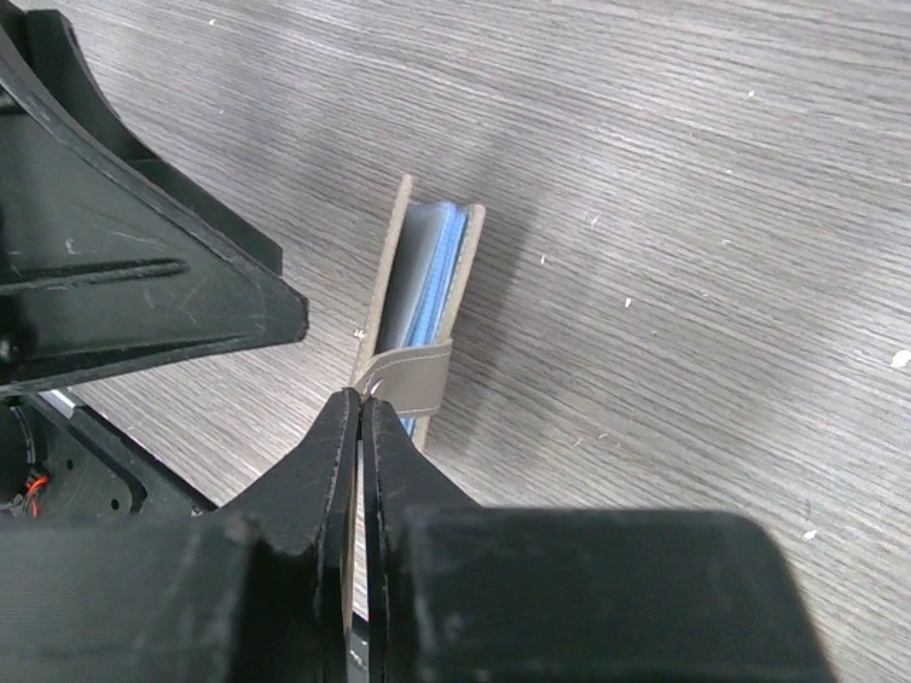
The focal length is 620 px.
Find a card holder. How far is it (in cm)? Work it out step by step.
Location: (432, 238)
Edge pixels: (372, 301), (454, 321)
Size in pixels = √((454 − 372)² + (321 − 301)²) = 84 px
True size ≈ 2.5 cm
Depth = focal length × true size ÷ size in pixels = 620 × 2.5 ÷ 84 = 18.5 cm
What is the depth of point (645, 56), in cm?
21.7
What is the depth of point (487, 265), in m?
0.245
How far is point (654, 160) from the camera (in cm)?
21.7
